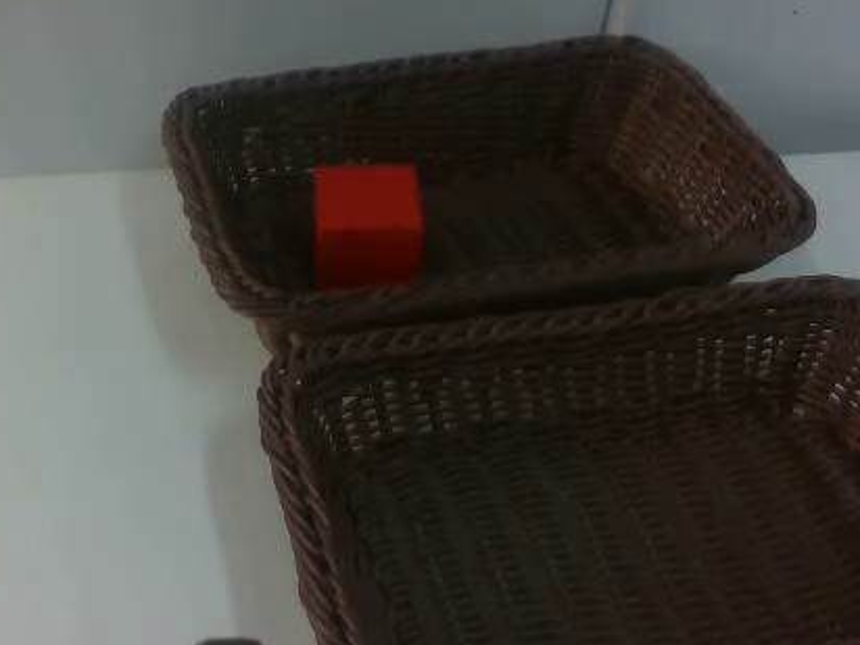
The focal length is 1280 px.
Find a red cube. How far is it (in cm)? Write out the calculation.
Location: (370, 209)
Edges: (316, 227), (422, 227)
Apparent size = 422 - 316 = 106 px
Physical size ≈ 5.0 cm
Depth = focal length × physical size / apparent size = 1280 × 5.0 / 106 = 60.4 cm
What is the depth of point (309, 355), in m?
0.54
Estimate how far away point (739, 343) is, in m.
0.58
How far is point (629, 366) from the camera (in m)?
0.57
